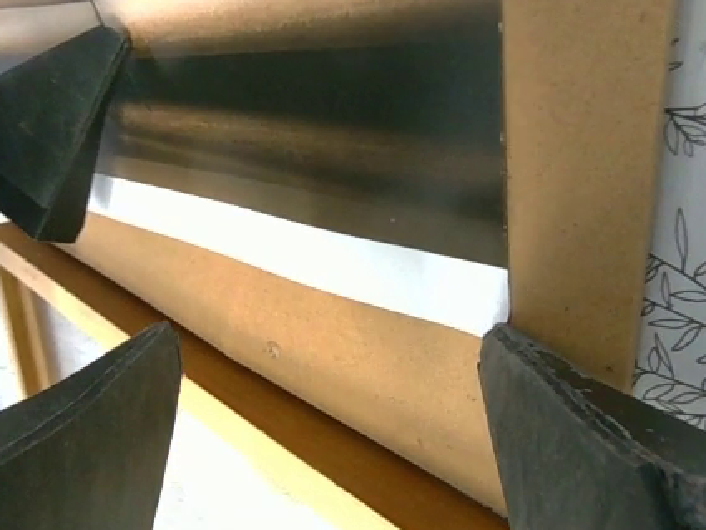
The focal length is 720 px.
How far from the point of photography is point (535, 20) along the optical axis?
123 millimetres

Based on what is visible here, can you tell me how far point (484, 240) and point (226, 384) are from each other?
0.114m

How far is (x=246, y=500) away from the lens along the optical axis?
0.270 metres

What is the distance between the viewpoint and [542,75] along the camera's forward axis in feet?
0.411

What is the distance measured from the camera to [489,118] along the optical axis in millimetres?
136

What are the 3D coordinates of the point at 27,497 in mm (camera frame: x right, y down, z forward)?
(-35, 25, 76)

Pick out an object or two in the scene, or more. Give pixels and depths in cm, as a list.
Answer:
- brown backing board [595,93]: 11.9 cm

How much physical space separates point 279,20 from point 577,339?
0.333 feet

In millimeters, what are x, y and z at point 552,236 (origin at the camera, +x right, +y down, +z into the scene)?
(37, -5, 134)

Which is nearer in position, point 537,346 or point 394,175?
point 537,346

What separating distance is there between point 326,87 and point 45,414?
10.2 centimetres

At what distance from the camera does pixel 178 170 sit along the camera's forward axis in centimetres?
23.0

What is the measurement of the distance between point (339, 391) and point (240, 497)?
3.90 inches

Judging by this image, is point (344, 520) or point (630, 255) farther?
point (344, 520)

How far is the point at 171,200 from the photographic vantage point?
0.240m

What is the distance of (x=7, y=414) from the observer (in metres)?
0.095

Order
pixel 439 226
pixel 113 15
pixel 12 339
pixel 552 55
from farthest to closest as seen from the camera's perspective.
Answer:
pixel 12 339, pixel 113 15, pixel 439 226, pixel 552 55

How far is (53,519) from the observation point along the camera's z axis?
84 mm
